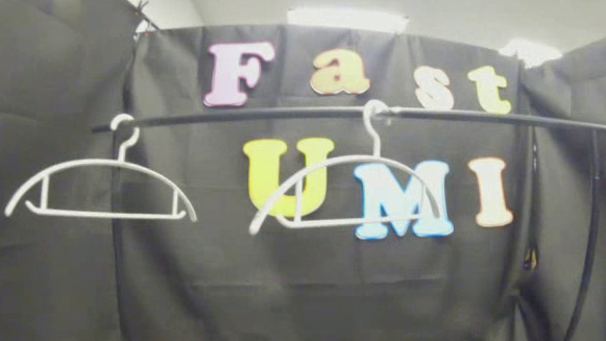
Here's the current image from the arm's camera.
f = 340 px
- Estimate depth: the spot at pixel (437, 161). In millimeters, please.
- 1203 millimeters
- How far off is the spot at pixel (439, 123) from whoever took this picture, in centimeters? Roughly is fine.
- 125 centimeters
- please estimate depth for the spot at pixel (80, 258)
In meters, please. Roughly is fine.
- 0.90 meters
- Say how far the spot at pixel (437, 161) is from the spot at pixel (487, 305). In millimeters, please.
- 671 millimeters
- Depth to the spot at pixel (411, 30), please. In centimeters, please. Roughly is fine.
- 268 centimeters
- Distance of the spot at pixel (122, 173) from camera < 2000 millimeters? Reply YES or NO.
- YES
